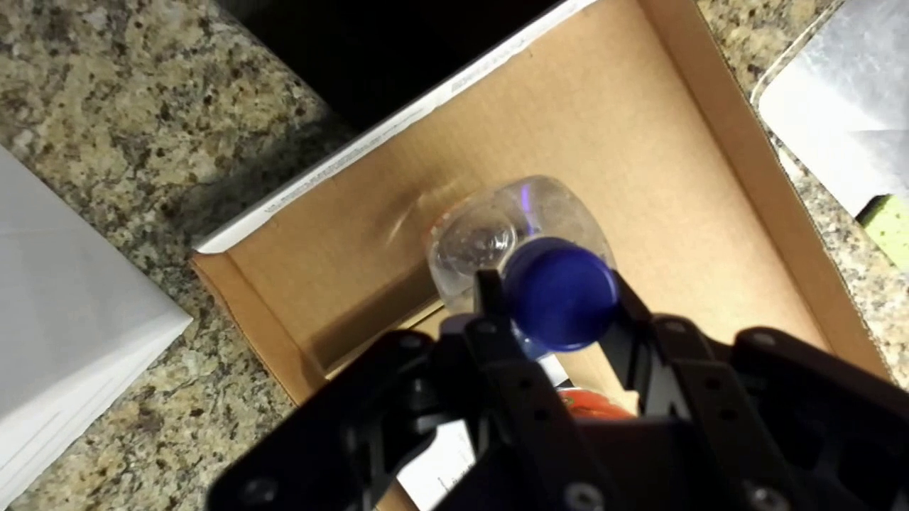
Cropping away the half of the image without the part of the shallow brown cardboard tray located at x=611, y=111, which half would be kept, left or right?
right
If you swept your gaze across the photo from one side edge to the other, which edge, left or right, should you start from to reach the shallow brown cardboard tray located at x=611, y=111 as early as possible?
right
